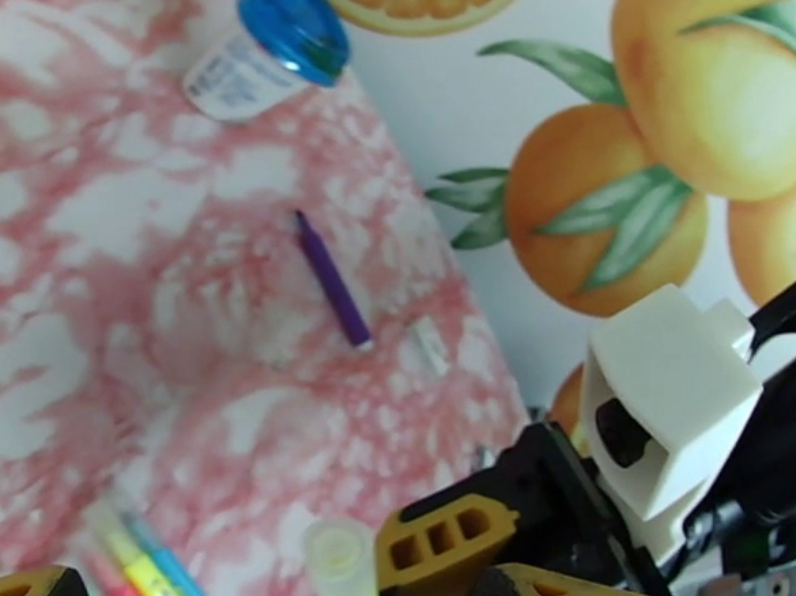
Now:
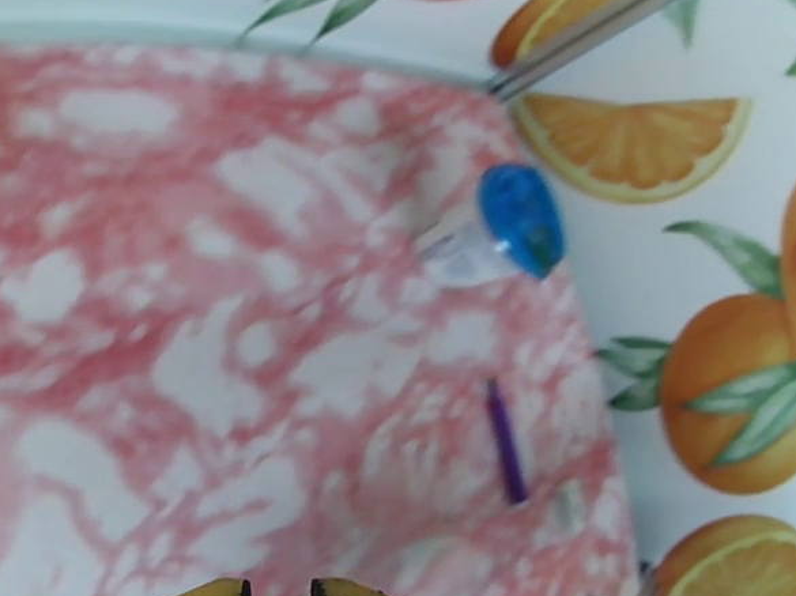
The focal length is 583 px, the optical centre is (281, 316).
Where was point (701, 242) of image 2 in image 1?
[521, 60]
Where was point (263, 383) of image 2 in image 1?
[17, 234]
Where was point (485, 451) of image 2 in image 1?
[306, 290]
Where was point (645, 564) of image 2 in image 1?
[535, 408]
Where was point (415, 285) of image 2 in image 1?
[189, 121]
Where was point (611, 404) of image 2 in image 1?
[454, 245]
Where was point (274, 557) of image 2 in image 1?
[62, 433]
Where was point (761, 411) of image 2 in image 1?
[626, 224]
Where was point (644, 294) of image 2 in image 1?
[466, 123]
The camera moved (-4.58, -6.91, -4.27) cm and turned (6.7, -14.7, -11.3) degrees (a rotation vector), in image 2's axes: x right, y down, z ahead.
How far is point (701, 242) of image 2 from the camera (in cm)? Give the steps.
In image 1: (521, 60)
Lens distortion: too large to triangulate
Depth by eye ≈ 55.5 cm
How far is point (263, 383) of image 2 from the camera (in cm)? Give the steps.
In image 1: (17, 234)
Lens distortion: too large to triangulate
Depth by eye ≈ 35.9 cm
